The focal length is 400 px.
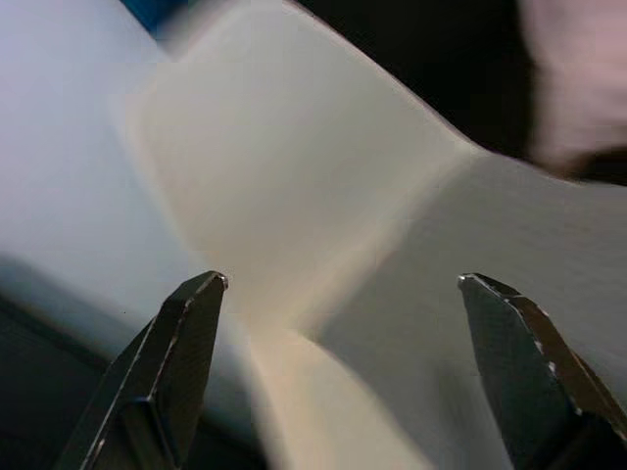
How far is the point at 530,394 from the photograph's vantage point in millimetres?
76

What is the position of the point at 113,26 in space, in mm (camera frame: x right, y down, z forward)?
(-228, -230, 445)

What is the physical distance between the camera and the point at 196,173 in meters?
0.433

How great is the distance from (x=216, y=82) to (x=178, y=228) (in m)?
0.161

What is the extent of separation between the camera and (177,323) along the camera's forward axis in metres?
0.079

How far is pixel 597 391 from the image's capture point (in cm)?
6.6

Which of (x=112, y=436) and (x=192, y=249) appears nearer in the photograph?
(x=112, y=436)

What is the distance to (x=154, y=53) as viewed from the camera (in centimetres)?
45.9

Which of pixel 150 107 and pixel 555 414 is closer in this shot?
pixel 555 414

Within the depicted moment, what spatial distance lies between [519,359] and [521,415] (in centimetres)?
1.1

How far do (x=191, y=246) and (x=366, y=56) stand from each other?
28.9 centimetres

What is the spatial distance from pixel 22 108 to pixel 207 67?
23.2 centimetres

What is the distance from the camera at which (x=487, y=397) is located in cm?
9.5

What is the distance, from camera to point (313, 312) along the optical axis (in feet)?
1.546

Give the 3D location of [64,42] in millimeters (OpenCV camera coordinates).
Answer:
(-282, -212, 444)

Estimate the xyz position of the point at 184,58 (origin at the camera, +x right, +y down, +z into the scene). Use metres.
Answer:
(-0.137, -0.181, 0.412)

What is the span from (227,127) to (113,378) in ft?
1.290

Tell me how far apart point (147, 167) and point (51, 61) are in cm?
17.6

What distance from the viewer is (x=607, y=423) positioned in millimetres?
62

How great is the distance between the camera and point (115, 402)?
65 mm

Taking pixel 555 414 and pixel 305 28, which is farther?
pixel 305 28
